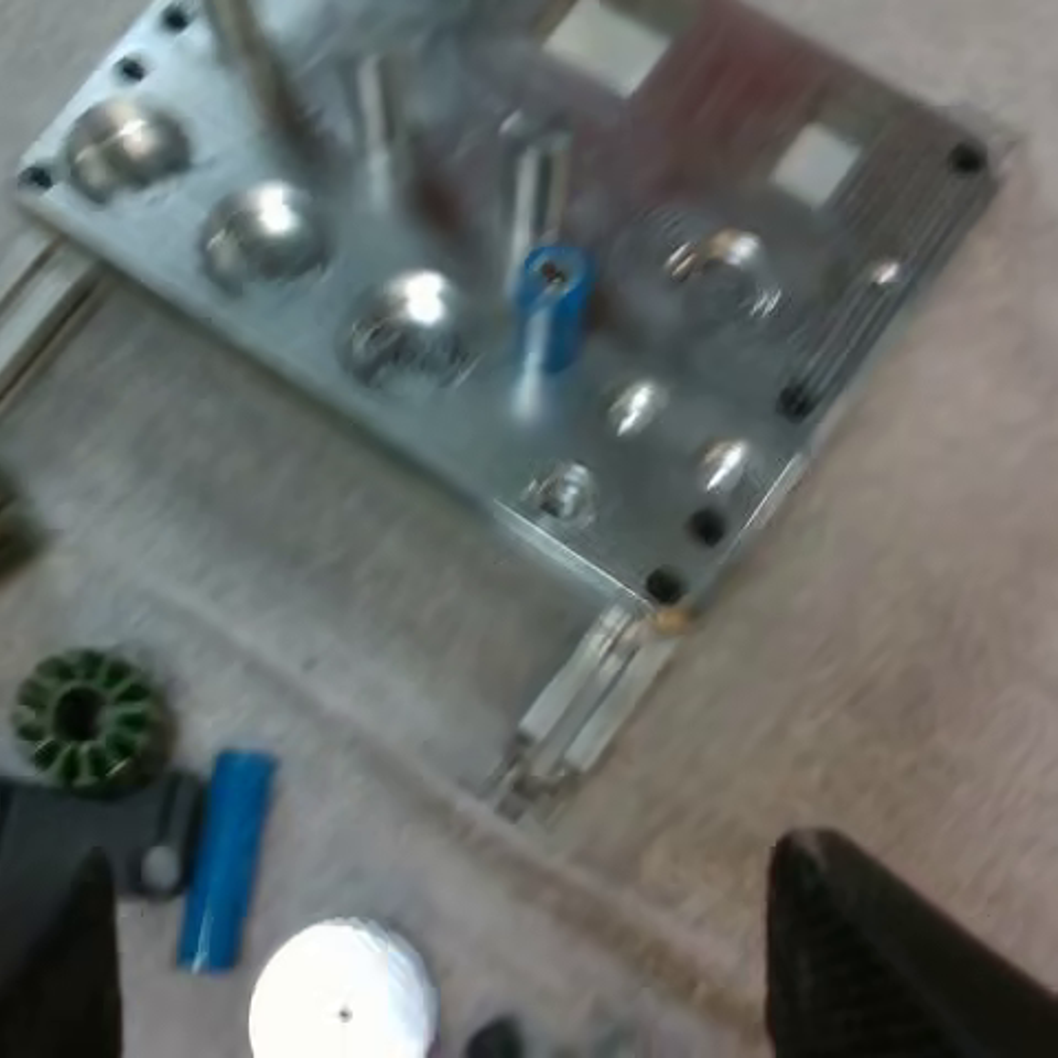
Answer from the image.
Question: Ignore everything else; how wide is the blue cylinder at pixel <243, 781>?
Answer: 0.7 inches

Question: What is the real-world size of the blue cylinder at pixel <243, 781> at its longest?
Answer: 2.5 inches

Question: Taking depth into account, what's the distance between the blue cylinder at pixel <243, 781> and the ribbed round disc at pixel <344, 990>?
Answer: 2.7 inches

